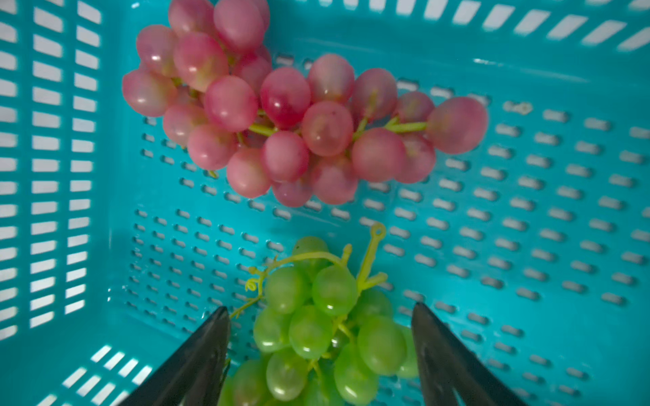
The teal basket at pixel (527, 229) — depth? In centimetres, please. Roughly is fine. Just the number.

10

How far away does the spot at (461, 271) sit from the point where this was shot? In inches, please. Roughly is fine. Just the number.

4

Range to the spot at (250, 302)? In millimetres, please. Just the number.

136

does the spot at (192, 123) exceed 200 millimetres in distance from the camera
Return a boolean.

false

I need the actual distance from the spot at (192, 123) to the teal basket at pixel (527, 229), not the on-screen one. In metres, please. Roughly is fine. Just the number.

0.15

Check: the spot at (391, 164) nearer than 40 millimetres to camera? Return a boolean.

false

